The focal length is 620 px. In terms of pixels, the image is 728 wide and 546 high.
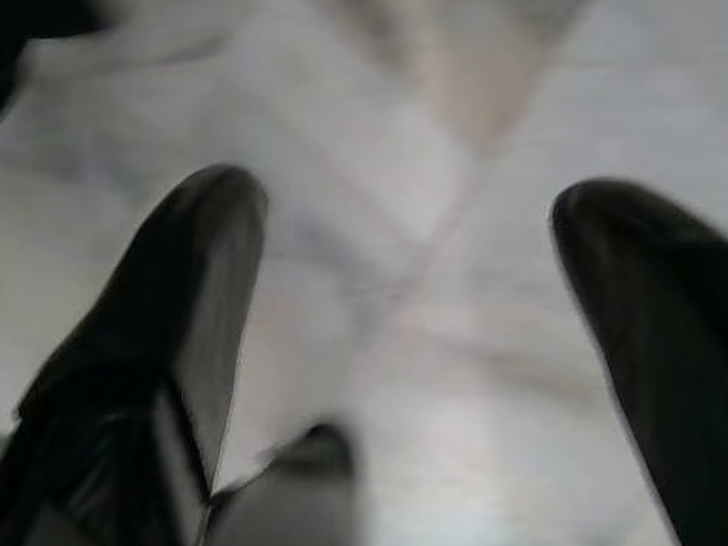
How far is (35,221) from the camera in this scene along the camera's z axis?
77.9 cm

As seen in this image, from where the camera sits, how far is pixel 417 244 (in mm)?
625

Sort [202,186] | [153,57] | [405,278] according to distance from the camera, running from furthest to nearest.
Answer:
[153,57] > [405,278] > [202,186]

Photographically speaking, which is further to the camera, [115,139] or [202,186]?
[115,139]

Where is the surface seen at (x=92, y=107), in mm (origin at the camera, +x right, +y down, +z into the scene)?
(-353, -215, 774)

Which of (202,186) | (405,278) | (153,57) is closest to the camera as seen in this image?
(202,186)

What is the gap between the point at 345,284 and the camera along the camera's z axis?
627mm

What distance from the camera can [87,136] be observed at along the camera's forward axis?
2.542 ft

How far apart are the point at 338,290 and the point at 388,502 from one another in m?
0.214

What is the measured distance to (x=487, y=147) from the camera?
628mm

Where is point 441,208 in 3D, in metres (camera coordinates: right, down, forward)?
(0.078, -0.066, 0.626)

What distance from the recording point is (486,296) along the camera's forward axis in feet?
2.057

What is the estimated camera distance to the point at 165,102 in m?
0.763

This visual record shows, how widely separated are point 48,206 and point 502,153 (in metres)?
0.572

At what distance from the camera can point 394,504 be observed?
626 mm

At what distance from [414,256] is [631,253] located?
1.794ft

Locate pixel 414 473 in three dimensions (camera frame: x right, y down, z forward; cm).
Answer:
(4.9, 19.7, 62.6)

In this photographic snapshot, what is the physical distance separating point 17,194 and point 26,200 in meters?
0.015

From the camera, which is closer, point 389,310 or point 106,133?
point 389,310

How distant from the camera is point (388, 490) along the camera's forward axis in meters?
0.626

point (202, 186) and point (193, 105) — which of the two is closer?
point (202, 186)

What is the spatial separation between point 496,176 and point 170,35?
459mm

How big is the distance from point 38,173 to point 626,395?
2.774 ft
